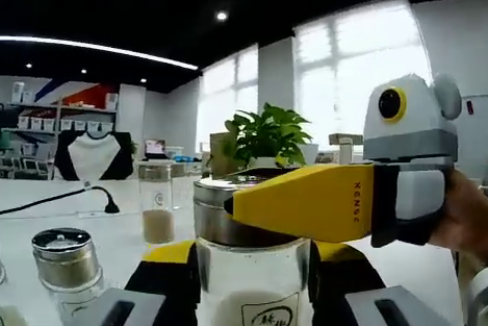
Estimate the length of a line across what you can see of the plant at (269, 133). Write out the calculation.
Real size ≈ 36.0 cm
Endpoints: (231, 134), (307, 133)
Size in the image = √((307 - 231)² + (134 - 133)²) = 76 px
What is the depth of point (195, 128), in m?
4.40
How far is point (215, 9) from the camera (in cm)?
273.8
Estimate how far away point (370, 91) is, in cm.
211.2
